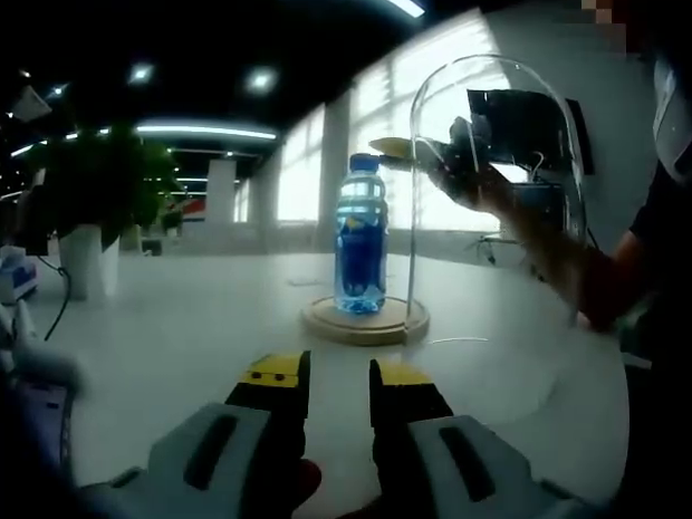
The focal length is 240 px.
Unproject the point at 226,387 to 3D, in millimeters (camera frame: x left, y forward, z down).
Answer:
(98, 154, 105)

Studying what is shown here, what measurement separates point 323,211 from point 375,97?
1.589 metres

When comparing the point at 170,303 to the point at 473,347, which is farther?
the point at 170,303

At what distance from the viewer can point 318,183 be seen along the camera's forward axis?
125.46 inches

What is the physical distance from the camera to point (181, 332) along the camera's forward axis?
23.5cm

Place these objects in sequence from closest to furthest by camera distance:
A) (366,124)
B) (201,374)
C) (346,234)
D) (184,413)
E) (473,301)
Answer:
(184,413) → (201,374) → (346,234) → (473,301) → (366,124)

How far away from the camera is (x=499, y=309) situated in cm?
35.0

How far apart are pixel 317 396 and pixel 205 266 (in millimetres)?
765

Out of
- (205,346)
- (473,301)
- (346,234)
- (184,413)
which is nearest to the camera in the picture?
(184,413)

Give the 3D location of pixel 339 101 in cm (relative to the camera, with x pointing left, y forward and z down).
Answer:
(9.2, 271.6, -216.7)

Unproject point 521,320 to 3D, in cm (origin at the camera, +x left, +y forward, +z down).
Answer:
(-27.3, 28.4, 9.8)

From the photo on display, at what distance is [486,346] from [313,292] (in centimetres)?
34.7

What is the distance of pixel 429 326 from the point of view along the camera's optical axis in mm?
304

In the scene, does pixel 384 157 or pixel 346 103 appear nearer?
pixel 384 157

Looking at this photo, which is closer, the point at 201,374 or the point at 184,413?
the point at 184,413

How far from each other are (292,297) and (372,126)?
230.0 cm

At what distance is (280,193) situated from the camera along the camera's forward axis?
4660 mm

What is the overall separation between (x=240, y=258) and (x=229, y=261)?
12.0 cm

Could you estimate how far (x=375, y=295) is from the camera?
1.018 feet

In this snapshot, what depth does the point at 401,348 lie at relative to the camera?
242 mm

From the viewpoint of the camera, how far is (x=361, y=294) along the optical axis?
0.998 ft

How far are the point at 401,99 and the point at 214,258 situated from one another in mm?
2032

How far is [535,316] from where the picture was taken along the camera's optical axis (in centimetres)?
29.4
